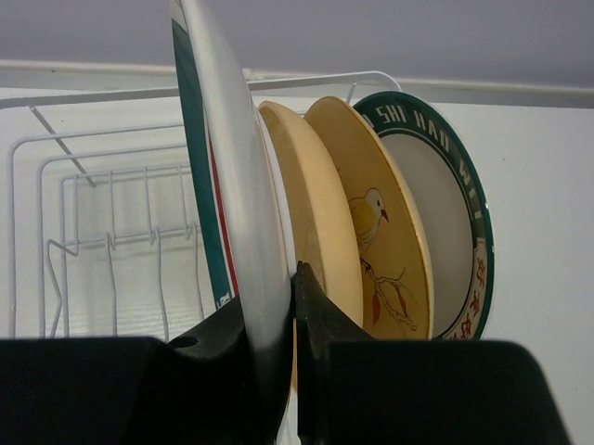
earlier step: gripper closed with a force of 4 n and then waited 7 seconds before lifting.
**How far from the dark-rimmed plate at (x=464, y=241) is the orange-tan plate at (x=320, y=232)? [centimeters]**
about 8.4 centimetres

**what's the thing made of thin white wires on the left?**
a wire dish rack

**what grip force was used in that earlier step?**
the grip force was 4 n.

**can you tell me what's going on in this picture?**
a dark gripper is positioned around some plates standing upright in a white wire dish rack, including tan ones and ones with dark green rims.

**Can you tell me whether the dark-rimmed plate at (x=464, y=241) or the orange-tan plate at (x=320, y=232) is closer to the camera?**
the orange-tan plate

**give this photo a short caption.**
a black gripper reaching in among plates standing in a white wire rack.

